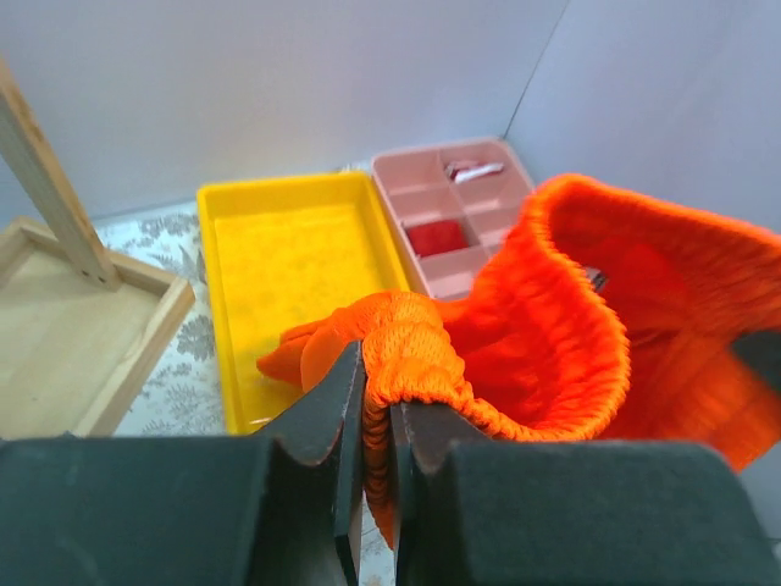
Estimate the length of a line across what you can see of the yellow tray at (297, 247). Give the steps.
Real size ~ 24.4 cm
Edge pixels: (212, 311), (407, 286)
Size in the image = sqrt((407 - 212)**2 + (311 - 286)**2) = 197 px
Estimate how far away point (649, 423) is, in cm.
20.4
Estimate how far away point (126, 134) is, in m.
0.605
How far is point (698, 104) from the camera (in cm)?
56.4
